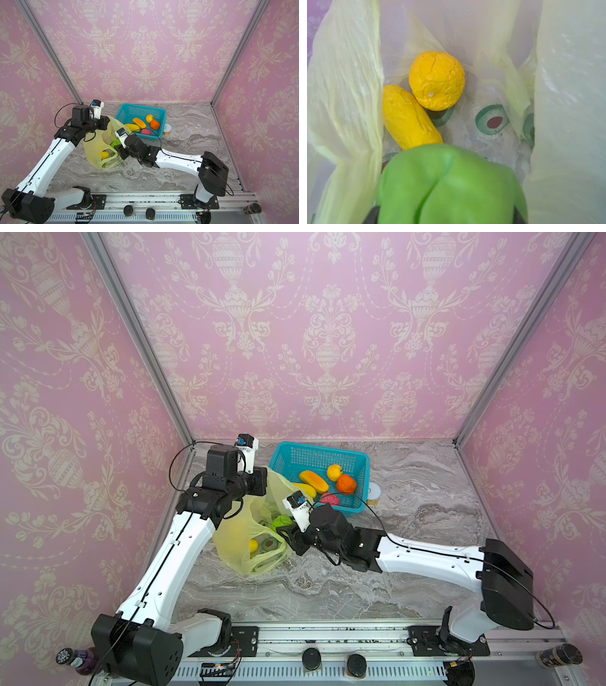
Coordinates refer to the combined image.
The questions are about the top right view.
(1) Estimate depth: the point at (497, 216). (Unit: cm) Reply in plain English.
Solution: The point at (497, 216) appears at a camera distance of 7.9 centimetres.
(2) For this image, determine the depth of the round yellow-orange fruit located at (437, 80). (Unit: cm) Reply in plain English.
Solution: From the lens, the round yellow-orange fruit located at (437, 80) is about 30.4 centimetres away.
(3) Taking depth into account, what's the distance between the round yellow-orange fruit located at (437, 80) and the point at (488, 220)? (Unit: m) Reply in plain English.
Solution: The distance from the round yellow-orange fruit located at (437, 80) to the point at (488, 220) is 0.237 metres.
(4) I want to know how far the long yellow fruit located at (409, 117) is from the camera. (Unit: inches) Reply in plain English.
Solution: The long yellow fruit located at (409, 117) lies at roughly 12.1 inches from the camera.
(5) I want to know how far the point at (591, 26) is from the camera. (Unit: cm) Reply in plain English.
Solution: Seen from the camera, the point at (591, 26) lies at a depth of 11.8 centimetres.
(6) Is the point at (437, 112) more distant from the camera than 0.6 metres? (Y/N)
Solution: N
